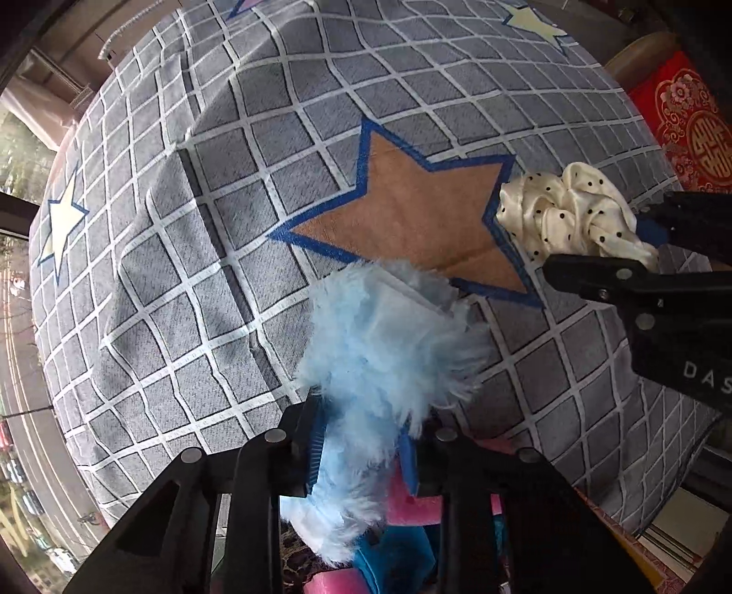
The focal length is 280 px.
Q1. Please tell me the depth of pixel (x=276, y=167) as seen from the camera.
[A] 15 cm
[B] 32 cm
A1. A

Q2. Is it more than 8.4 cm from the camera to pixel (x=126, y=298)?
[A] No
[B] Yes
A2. B

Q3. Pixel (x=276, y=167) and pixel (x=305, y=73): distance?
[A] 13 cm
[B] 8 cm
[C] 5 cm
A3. B

